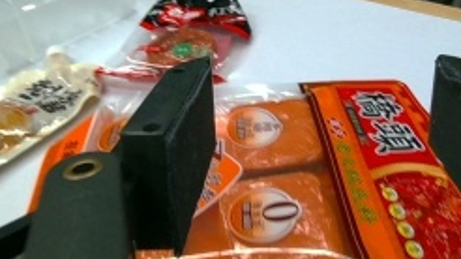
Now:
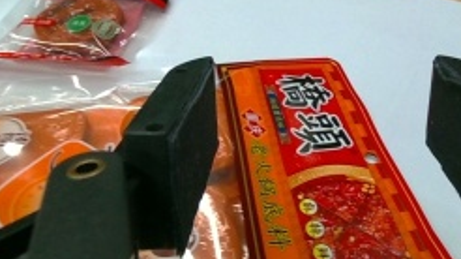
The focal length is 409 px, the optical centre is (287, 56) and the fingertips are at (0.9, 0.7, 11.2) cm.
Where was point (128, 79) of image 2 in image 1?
[225, 94]
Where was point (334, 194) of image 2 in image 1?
[411, 185]
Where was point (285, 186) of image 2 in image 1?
[368, 177]
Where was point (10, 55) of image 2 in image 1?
[128, 75]
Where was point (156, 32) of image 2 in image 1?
[242, 59]
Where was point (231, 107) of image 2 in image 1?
[317, 116]
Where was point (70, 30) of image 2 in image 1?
[175, 56]
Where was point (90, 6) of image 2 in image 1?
[191, 37]
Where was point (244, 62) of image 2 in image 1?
[323, 82]
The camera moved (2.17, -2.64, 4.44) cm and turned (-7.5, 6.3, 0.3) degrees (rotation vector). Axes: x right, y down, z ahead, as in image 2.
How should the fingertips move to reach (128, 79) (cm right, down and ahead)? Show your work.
In image 1: (225, 94)
Lens distortion: small
Corrected for the turn = (225, 94) rotated by (7.5, -6.3, -0.3) degrees = (178, 41)
Disparity in x = 178 - 128 = 50 px
Pixels from centre = 178 - 287 = -109 px
Depth = (focal length · move right - pixels from centre · move ahead) / disparity = (409 · 2.17 - (-109) · 4.44) / 50 = (887.53 - (-483.96)) / 50 = 1371.49 / 50 = 27.4 cm
Right of the camera = (x - centre x) · depth / focal length = (128 - 287) · 27.4 / 409 = -10.7 cm
Down from the camera = (y - centre y) · depth / focal length = (79 - 56) · 27.4 / 409 = 1.5 cm
Offset = (right, down, depth) - fingertips = (-10.7, 1.5, 27.4) - (0.9, 0.7, 11.2) = (-11.6, 0.8, 16.2) cm
Between the fingers? no
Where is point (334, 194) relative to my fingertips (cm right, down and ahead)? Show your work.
In image 1: (411, 185)
Lens distortion: small
Corrected for the turn = (411, 185) rotated by (7.5, -6.3, -0.3) degrees = (361, 125)
Disparity in y = 125 - 194 = -69 px
Pixels from centre = 125 - 56 = 69 px
Depth = (focal length · move down - pixels from centre · move ahead) / disparity = (409 · (-2.64) - 69 · 4.44) / (-69) = (-1079.76 - 306.36) / (-69) = -1386.12 / (-69) = 20.1 cm
Right of the camera = (x - centre x) · depth / focal length = (334 - 287) · 20.1 / 409 = 2.3 cm
Down from the camera = (y - centre y) · depth / focal length = (194 - 56) · 20.1 / 409 = 6.8 cm
Offset = (right, down, depth) - fingertips = (2.3, 6.8, 20.1) - (0.9, 0.7, 11.2) = (1.4, 6.1, 8.9) cm
Between the fingers? no
